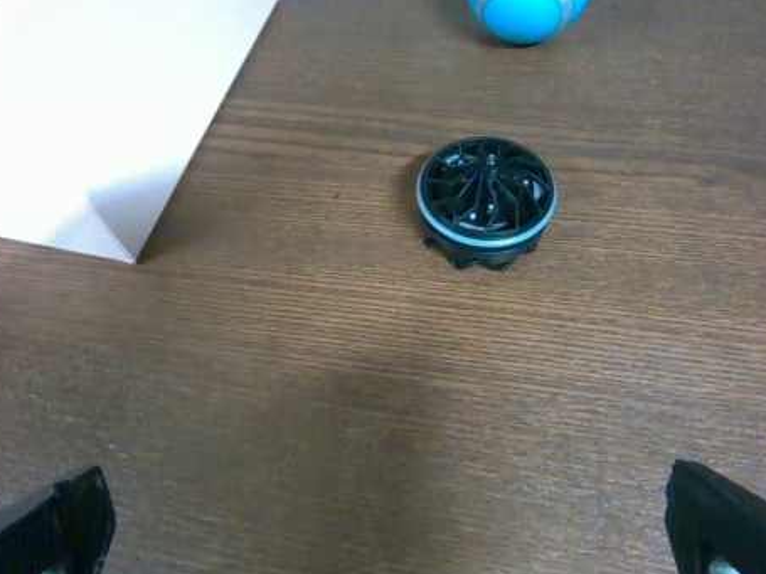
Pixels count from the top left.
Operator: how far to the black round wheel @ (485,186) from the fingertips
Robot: 14.2 cm
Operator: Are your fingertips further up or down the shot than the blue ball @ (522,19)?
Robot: Down
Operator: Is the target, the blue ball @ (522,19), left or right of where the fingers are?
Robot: Right
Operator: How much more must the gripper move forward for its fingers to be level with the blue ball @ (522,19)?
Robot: 21.3 cm
